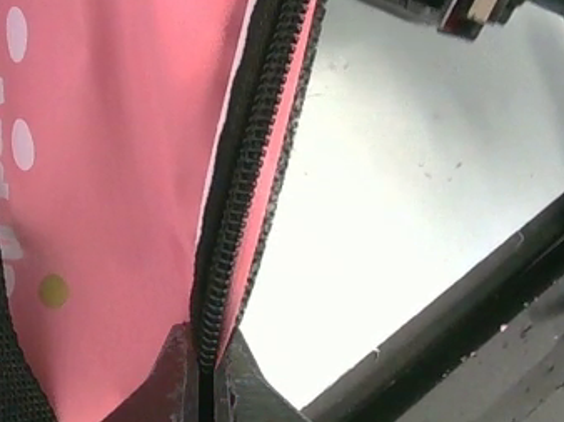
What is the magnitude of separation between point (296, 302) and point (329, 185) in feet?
0.185

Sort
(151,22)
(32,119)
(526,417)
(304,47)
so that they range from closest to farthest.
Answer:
(304,47), (151,22), (32,119), (526,417)

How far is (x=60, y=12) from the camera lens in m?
0.171

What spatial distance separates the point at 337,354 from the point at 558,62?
0.653 feet

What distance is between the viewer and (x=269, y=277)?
29.7 cm

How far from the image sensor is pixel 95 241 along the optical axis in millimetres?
176

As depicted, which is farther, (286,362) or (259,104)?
(286,362)

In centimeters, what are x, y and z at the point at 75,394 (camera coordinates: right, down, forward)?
(-6.1, 5.5, 18.6)

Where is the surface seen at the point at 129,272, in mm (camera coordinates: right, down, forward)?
(-40, 16, 167)

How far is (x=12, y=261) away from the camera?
0.643 feet

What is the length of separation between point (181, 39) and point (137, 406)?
85 mm

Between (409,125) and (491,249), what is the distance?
3.53 inches

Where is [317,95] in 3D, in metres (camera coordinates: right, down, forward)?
(0.016, -0.051, 0.299)

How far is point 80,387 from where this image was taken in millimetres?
184

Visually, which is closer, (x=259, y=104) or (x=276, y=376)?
(x=259, y=104)

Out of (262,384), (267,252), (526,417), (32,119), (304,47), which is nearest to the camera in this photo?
(262,384)

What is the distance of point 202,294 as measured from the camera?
12.2 centimetres

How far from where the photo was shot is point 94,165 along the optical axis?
0.567ft

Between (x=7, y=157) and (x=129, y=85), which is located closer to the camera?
(x=129, y=85)

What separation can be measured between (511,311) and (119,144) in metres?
0.283

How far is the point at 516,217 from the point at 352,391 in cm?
13.3

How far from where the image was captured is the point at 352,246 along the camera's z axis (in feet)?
1.043

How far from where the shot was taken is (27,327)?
19.5 centimetres
